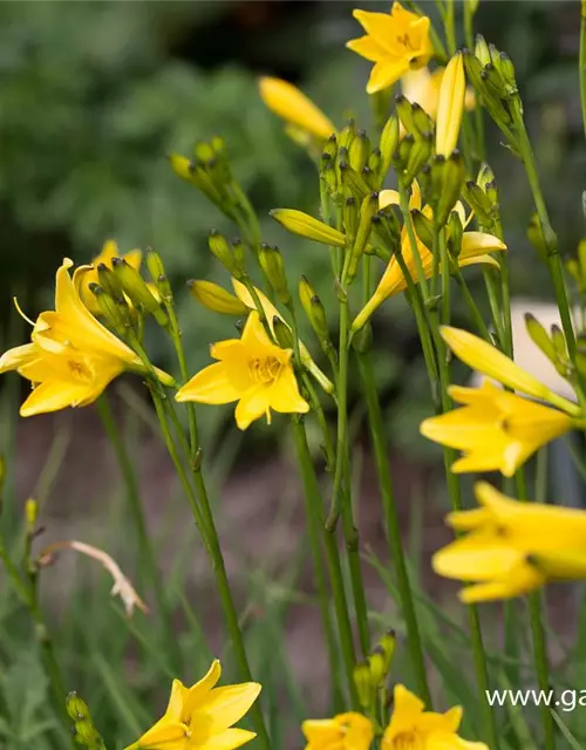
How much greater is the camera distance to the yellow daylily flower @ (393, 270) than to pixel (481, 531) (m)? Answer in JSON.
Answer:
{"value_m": 0.183}
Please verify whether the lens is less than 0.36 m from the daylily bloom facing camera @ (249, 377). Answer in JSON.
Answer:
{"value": false}
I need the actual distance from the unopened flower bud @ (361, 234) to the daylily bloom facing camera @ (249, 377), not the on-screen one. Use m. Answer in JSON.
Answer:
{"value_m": 0.096}
